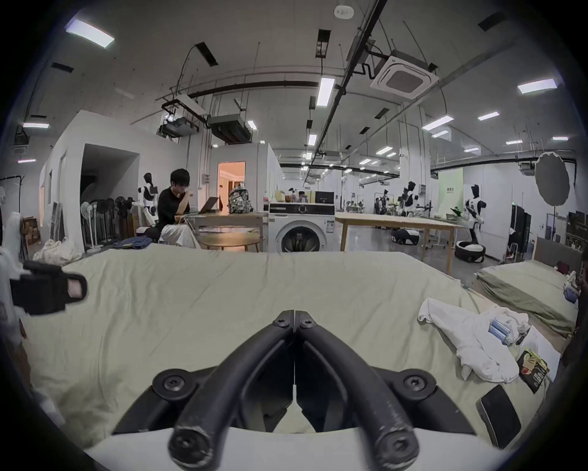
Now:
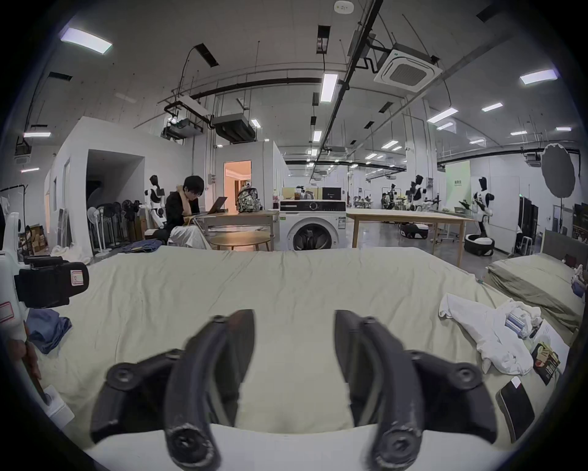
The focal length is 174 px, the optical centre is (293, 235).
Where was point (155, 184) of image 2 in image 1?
[149, 182]
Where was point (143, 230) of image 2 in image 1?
[135, 227]
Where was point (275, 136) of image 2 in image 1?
[270, 139]
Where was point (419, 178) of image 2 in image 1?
[411, 184]
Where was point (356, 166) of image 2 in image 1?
[350, 170]
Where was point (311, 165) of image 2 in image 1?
[306, 168]
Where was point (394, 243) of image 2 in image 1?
[385, 248]
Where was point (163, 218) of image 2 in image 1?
[155, 216]
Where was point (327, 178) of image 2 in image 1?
[321, 182]
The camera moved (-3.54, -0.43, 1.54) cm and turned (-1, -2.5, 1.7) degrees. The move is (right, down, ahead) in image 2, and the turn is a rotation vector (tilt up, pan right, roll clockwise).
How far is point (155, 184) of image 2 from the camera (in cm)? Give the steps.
In image 1: (149, 182)
Lens distortion: too large to triangulate
Depth ~ 292.9 cm
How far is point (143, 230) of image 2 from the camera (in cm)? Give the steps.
In image 1: (135, 227)
Lens distortion: too large to triangulate
Depth ~ 360.1 cm
